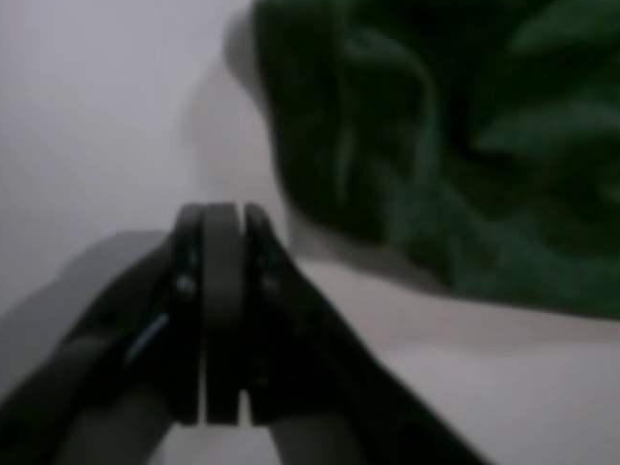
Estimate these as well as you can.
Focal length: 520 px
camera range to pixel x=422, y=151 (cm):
15.5
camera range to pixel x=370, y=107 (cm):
15.3
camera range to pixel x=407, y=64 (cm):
15.1
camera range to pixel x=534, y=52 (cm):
16.7
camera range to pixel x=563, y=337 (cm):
18.5
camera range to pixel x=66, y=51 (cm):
13.4
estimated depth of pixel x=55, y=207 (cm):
13.4
